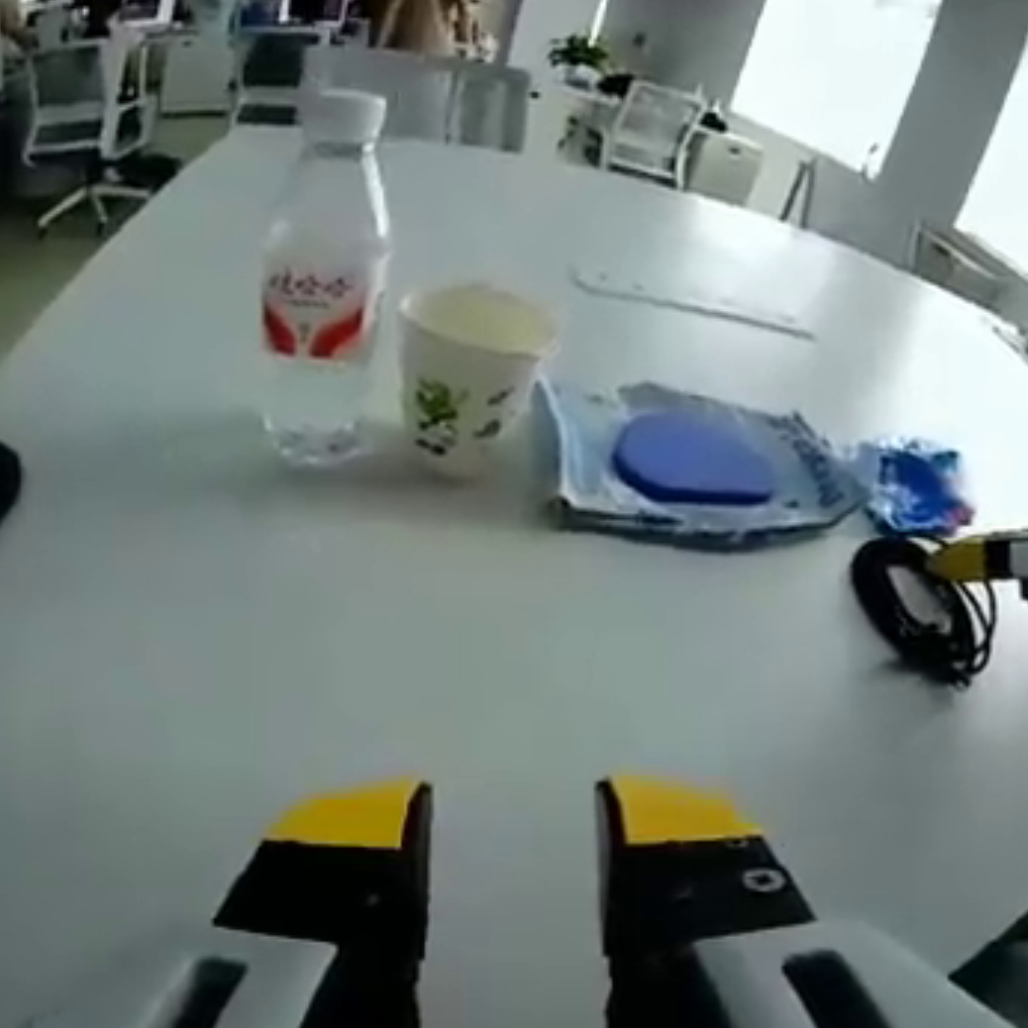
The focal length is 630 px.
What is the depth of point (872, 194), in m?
2.59
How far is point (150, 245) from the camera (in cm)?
45.0
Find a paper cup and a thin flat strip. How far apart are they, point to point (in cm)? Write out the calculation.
Paper cup: pixel (473, 372), depth ~ 26.5 cm
Thin flat strip: pixel (690, 298), depth ~ 59.0 cm
Difference across the image ~ 24.8 cm
Depth difference = 59.0 - 26.5 = 32.5 cm
Distance = sqrt(difference across the image**2 + depth difference**2) = sqrt(24.8**2 + 32.5**2) = 40.9 cm
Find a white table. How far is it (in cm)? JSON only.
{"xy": [289, 693], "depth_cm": 21.0}
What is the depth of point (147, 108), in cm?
206.4
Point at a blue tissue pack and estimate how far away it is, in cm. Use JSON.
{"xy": [919, 485], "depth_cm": 40.5}
